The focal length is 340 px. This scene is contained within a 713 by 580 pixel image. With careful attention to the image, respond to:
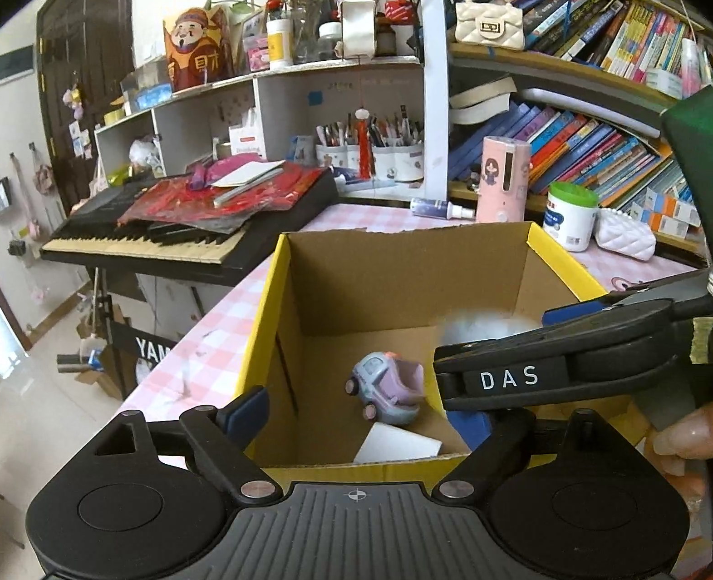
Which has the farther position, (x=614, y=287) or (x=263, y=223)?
(x=263, y=223)

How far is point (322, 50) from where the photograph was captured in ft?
2.082

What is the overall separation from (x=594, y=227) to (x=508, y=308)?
35.0 centimetres

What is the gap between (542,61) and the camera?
0.428 metres

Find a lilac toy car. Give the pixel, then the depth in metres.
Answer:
(386, 387), 0.235 metres

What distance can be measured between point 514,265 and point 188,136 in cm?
105.2

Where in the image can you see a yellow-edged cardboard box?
(276, 307)

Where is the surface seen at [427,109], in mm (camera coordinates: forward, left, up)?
(534, -125, 322)

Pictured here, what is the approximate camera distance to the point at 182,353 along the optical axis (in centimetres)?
33.5

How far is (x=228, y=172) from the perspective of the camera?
0.692 metres

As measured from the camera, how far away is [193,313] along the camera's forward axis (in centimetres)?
116.7

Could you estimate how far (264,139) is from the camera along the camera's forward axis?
0.739 metres

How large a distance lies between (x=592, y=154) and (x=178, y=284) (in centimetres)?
128.8

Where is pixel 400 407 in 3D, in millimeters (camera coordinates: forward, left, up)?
(234, -32, -84)

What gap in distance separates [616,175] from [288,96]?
810 mm

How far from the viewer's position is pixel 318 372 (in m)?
0.307

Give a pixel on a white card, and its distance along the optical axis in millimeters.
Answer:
[398, 443], 216 millimeters

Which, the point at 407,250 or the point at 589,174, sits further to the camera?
the point at 589,174

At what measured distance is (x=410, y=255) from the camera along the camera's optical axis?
301 mm
